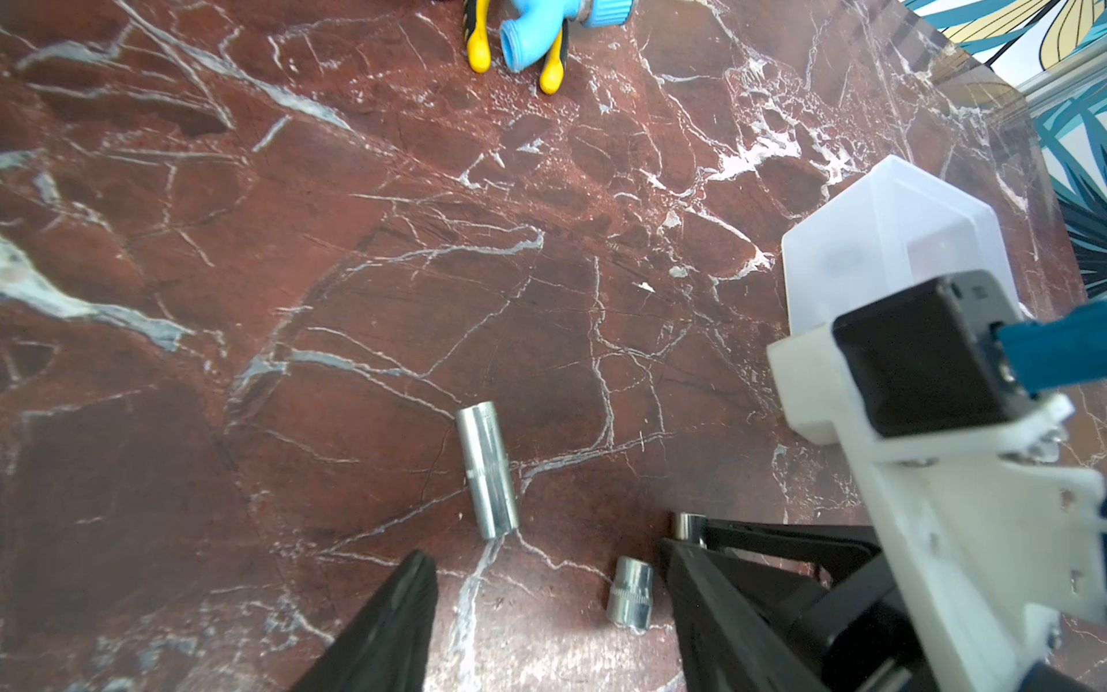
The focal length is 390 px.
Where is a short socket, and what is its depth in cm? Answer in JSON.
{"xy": [629, 593], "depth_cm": 16.2}
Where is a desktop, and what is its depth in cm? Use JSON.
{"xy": [298, 269], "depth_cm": 15.4}
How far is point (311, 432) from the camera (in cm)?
14.4
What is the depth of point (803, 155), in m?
0.305
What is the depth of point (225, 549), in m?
0.128
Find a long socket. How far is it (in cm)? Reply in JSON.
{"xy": [486, 470], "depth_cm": 15.0}
